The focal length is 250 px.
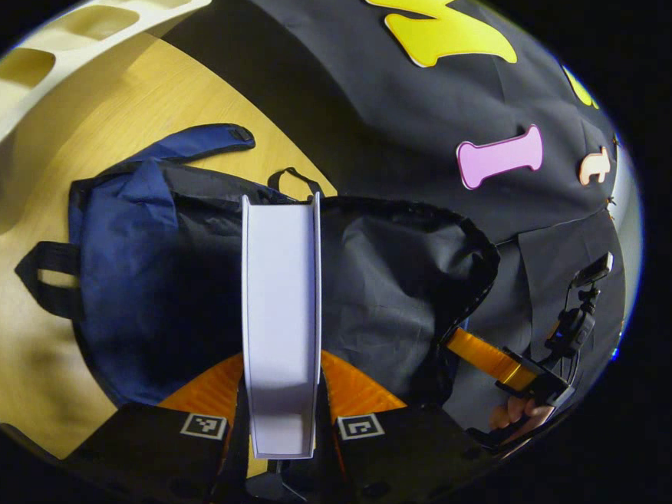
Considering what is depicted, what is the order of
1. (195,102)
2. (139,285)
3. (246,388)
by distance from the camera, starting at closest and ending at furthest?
1. (246,388)
2. (139,285)
3. (195,102)

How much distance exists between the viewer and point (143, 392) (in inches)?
4.39

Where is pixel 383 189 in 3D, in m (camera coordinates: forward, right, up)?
(0.641, 0.135, 0.193)

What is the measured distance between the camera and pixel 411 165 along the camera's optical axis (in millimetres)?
537

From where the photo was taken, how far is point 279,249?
0.369ft

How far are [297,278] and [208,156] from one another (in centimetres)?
25.0

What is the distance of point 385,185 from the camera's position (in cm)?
62.2

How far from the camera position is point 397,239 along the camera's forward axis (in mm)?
169

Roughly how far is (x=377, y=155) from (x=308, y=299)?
50.2 cm

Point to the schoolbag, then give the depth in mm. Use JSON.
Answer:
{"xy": [151, 295], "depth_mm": 142}

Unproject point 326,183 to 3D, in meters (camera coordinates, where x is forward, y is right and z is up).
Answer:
(0.609, -0.020, 0.201)

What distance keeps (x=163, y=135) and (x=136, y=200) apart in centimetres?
13.5

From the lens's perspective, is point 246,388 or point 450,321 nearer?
point 246,388

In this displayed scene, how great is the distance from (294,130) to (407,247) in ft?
1.376

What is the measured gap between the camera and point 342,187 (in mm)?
651

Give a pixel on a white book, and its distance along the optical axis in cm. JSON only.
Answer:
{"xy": [281, 318], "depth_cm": 10.8}

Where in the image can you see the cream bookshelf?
(28, 103)

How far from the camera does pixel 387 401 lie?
0.281 ft

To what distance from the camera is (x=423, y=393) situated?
164 millimetres

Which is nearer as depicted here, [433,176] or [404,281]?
[404,281]
